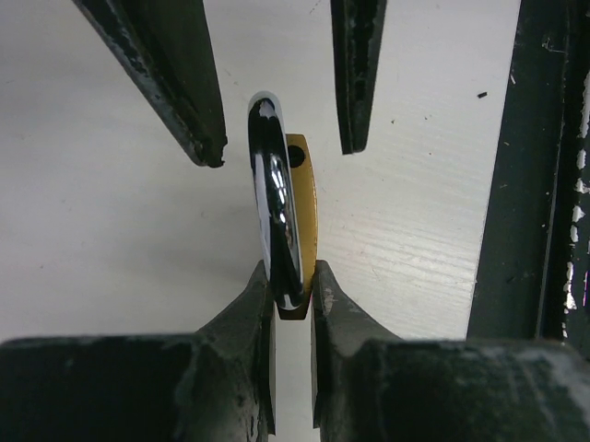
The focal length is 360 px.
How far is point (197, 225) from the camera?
19.9 centimetres

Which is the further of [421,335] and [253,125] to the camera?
[421,335]

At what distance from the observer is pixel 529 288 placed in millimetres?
205

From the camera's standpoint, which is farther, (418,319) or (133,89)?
(133,89)

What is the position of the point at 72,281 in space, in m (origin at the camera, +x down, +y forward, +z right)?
(0.033, 0.193, -0.123)

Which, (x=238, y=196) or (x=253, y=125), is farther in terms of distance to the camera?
(x=238, y=196)

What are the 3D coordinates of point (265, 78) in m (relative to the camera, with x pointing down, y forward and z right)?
(-0.088, 0.223, -0.021)

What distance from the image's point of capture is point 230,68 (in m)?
0.225

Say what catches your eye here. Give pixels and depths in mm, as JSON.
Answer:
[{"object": "brass padlock", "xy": [306, 221], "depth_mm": 120}]

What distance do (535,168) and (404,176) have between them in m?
0.090

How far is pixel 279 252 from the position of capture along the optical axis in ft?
0.293

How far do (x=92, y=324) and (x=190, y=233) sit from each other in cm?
6.9

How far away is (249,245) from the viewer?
0.196m

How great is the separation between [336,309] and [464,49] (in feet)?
0.694

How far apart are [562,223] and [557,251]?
0.67 inches

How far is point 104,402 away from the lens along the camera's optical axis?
0.030 m

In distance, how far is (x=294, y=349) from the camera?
7.18 inches

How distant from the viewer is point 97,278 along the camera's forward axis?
0.193 metres
